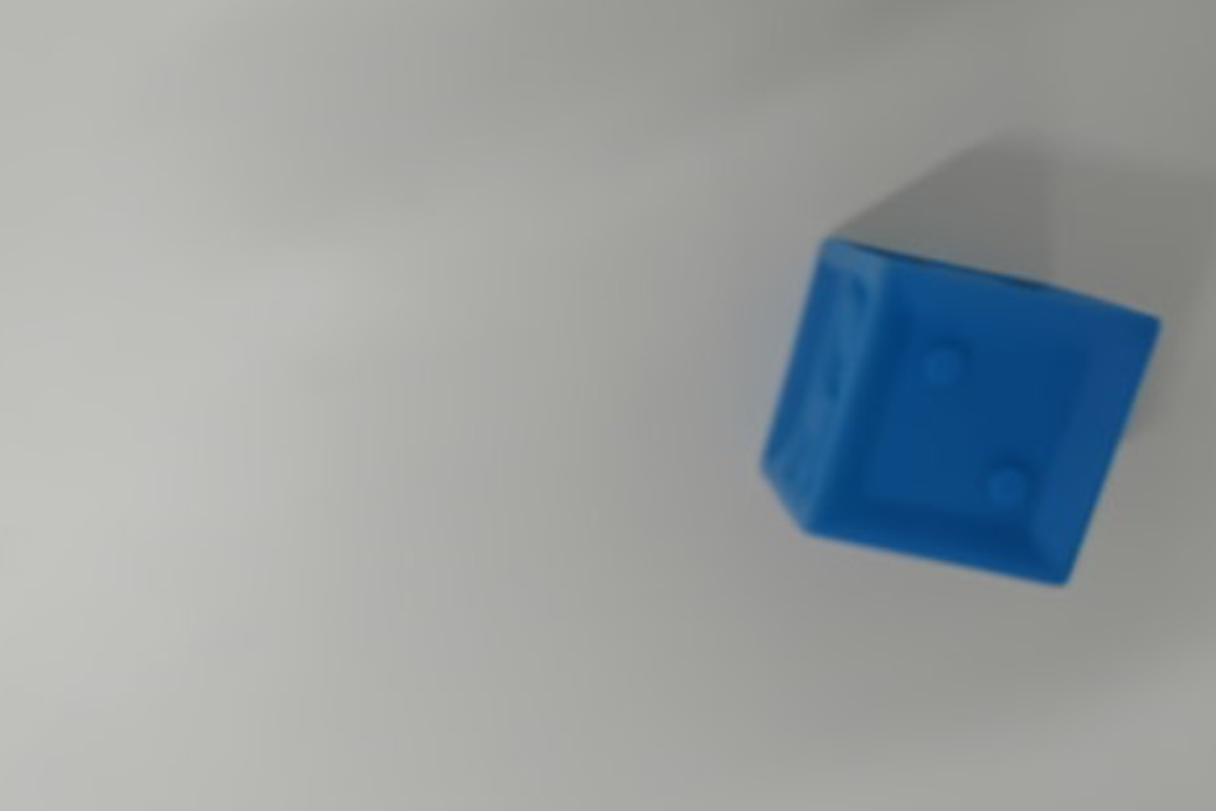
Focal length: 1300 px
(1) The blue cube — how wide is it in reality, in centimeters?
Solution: From the image, the width of the blue cube is estimated at 6.6 centimetres.
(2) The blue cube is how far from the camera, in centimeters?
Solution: The blue cube is at a depth of 24.8 centimetres.
